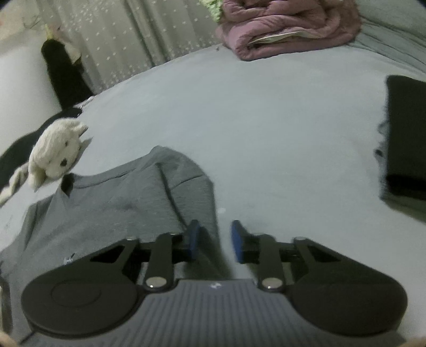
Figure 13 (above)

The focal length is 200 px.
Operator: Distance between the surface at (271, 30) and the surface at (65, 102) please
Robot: 2337 mm
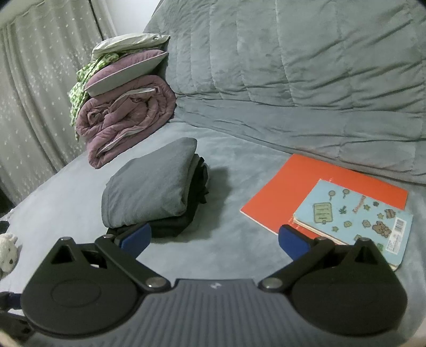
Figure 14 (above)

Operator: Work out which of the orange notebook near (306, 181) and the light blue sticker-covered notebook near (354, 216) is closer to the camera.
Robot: the light blue sticker-covered notebook
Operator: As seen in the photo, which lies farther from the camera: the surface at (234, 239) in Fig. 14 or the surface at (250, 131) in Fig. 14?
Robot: the surface at (250, 131) in Fig. 14
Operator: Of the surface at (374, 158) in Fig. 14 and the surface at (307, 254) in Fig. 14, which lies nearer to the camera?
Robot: the surface at (307, 254) in Fig. 14
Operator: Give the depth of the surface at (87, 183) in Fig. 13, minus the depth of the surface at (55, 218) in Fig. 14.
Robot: -261 mm
